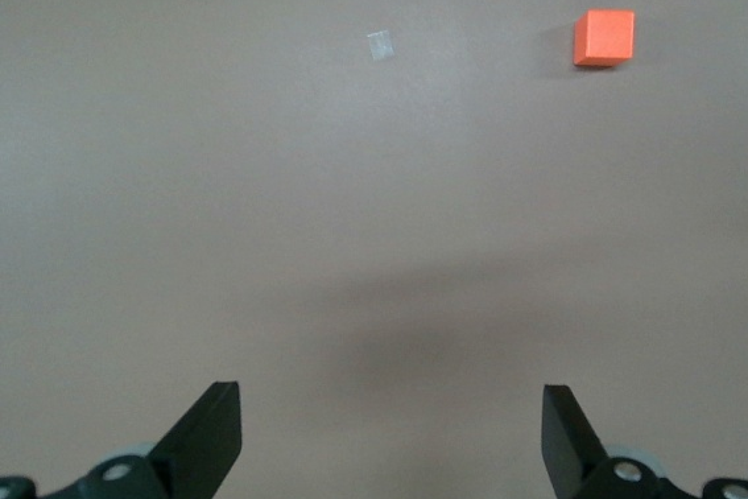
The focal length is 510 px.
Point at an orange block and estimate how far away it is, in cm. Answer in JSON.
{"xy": [604, 29], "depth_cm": 53.0}
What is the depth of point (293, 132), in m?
0.586
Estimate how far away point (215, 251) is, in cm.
60.1
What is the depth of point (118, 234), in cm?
59.9
